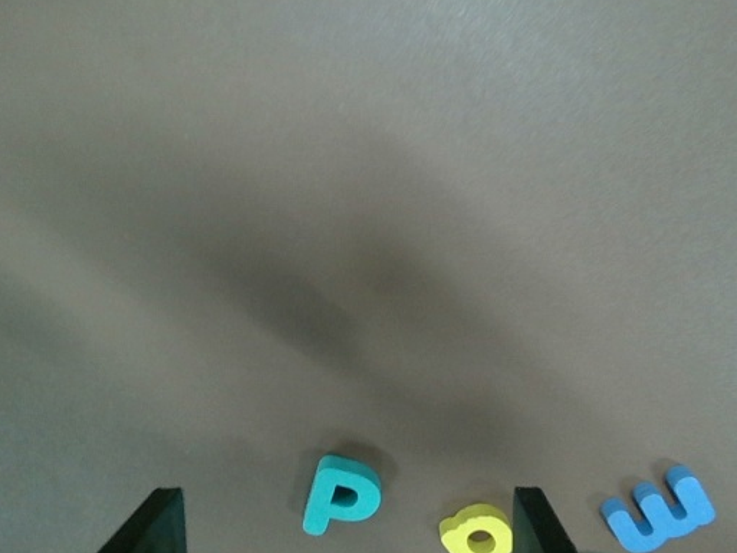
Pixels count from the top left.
Estimate depth: the surface at 38,65. (in cm) -> 16.9
What distance separates the surface at 263,387 from the camera? (in cm) -> 19.9
Distance of the surface at 51,236 from the lens? (in cm) -> 18.5
Between the surface at 312,441 and the surface at 263,387, what's the distance? (in cm) -> 2.8
How far is the surface at 548,441 located from the surface at 38,65? (in cm) -> 20.9
What is the distance between the camera and the surface at 312,441? (in cm) -> 20.5
If you stretched a string from the surface at 51,236 straight to the surface at 101,387, how long would it be? (in cm) -> 5.6
Would the surface at 675,254 be more than 7.4 centimetres from the camera in this shot? Return a boolean. -> true
